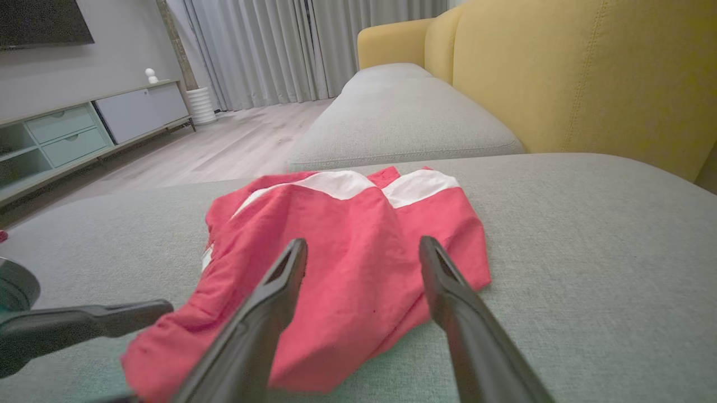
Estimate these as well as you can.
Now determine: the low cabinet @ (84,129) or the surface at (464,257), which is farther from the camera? the low cabinet @ (84,129)
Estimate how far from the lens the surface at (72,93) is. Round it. around 197 centimetres
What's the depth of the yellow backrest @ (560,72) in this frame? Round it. around 49 centimetres
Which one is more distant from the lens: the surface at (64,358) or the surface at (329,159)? the surface at (329,159)
